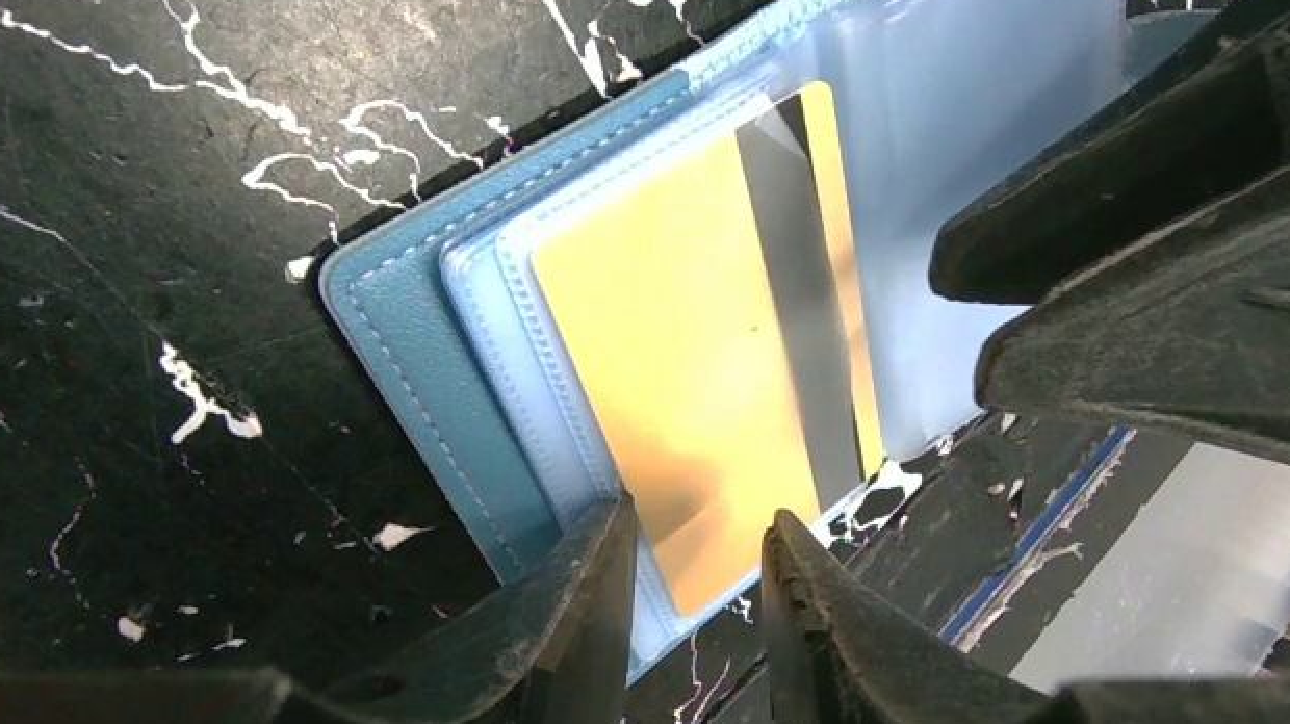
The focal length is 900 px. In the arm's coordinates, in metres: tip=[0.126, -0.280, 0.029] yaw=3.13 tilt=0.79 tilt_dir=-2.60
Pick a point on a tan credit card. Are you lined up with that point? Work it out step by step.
Tan credit card: pixel (700, 279)
Spot straight below the gripper: (660, 497)
Offset right in the picture ≈ 0.009 m
Offset up in the picture ≈ 0.037 m
Picture right, in the arm's axes = (cos(yaw), sin(yaw)) = (cos(3.13), sin(3.13)) = (-1.000, 0.012)
Picture up, in the arm's axes = (-sin(yaw), cos(yaw)) = (-0.012, -1.000)
Move = offset right * picture right + offset up * picture up = 0.009 * (-1.000, 0.012) + 0.037 * (-0.012, -1.000) = (-0.009, -0.037) m
Target = tip + move = (0.126, -0.280) + (-0.009, -0.037) = (0.117, -0.317) m
Length of the move = sqrt((-0.009)^2 + (-0.037)^2) = 0.038 m
Lined up (within 0.02 m)? 0.038 >= 0.02, so no
